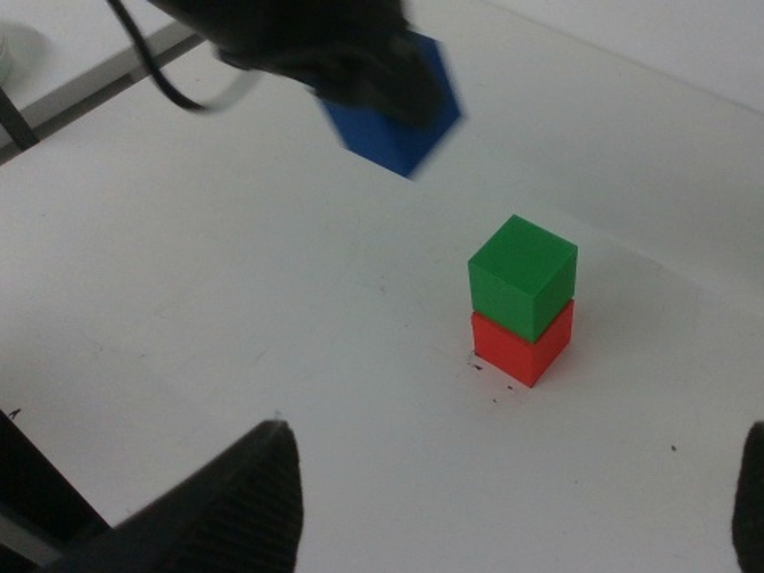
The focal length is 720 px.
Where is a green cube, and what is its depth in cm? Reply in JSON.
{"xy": [521, 265], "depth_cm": 42.9}
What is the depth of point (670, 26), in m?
0.655
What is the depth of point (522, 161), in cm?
62.9
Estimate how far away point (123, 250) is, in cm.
58.3
